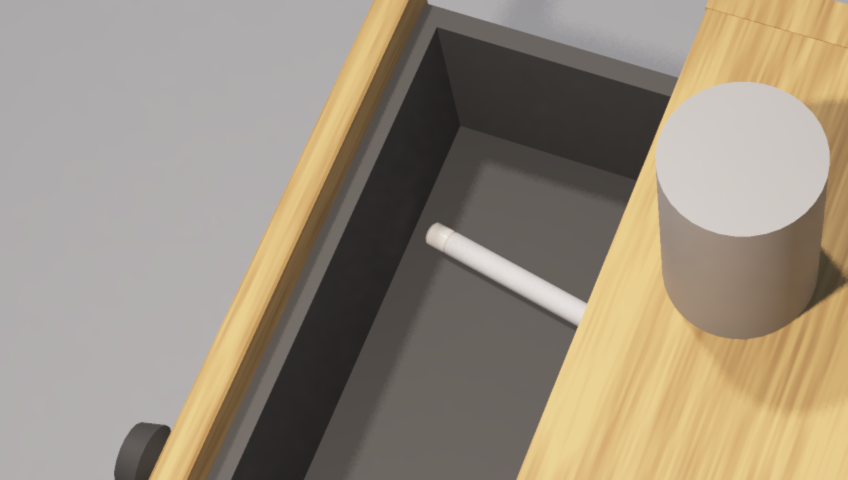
the pen at (506, 273) / the spot at (604, 473) distance (centimeters)	16
Distance (the spot at (572, 50), the cylinder at (741, 208)) (centimeters)	17
the spot at (604, 473) depth (from camera) (centimeters)	66
nearer item, the cylinder at (741, 208) vs the pen at (506, 273)	cylinder
the spot at (794, 253) distance from viewpoint (centimeters)	62
more distant: the spot at (572, 50) or the spot at (658, 62)	spot at (658, 62)
